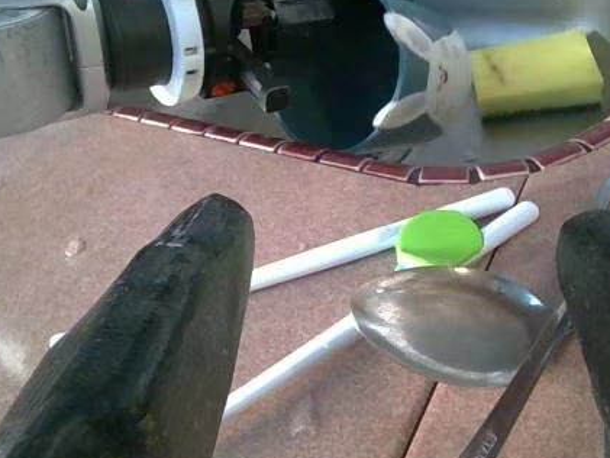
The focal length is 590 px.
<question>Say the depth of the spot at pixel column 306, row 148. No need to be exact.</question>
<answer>About 0.23 metres</answer>
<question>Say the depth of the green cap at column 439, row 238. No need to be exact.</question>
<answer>About 0.17 metres</answer>
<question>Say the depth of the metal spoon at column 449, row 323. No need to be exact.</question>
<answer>About 0.15 metres</answer>
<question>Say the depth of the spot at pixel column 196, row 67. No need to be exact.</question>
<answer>About 0.23 metres</answer>
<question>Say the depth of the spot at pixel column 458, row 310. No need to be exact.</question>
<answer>About 0.15 metres</answer>
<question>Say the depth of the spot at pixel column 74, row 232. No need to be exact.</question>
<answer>About 0.23 metres</answer>
